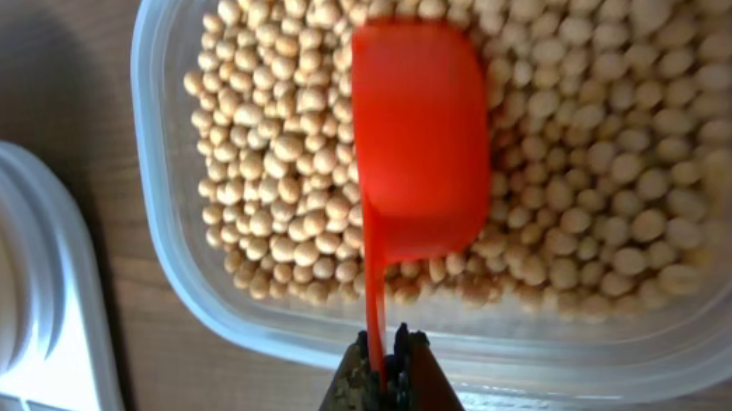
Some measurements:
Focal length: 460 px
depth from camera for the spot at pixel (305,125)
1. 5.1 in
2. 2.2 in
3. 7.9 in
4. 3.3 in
1.
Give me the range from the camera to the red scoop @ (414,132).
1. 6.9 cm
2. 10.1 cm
2.
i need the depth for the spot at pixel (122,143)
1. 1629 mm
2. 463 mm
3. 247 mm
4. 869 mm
3.
